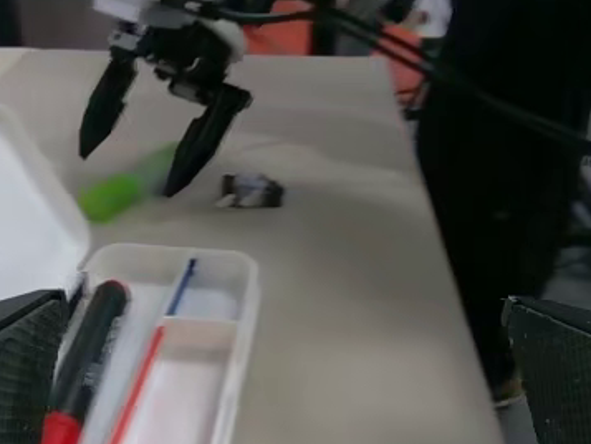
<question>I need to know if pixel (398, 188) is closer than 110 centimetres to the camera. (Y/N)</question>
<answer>Y</answer>
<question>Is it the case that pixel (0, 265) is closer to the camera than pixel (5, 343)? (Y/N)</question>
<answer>N</answer>
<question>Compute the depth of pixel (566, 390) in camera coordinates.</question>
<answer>~8.6 centimetres</answer>
